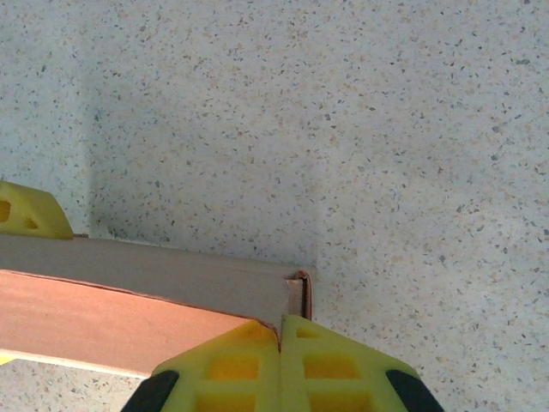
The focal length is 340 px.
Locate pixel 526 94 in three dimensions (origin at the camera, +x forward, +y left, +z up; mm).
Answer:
(199, -150, 69)

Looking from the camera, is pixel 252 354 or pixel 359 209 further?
pixel 359 209

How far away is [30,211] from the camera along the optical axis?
0.157 meters

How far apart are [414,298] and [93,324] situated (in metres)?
0.170

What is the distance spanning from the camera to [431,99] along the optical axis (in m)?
0.208

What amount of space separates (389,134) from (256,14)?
4.92 inches

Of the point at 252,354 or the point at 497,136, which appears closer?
the point at 252,354

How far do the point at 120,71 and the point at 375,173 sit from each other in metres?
0.198

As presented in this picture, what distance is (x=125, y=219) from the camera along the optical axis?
0.770 ft

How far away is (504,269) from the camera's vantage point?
19.2 centimetres

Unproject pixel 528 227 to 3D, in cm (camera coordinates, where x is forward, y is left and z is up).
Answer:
(19.2, -14.7, -1.0)

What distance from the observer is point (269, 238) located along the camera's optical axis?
21.7 centimetres

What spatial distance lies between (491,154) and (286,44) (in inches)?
5.84

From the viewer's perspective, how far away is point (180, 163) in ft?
0.760

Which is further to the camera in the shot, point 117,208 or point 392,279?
point 117,208

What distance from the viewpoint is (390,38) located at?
21.6cm

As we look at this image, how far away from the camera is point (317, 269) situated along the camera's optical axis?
21.0cm
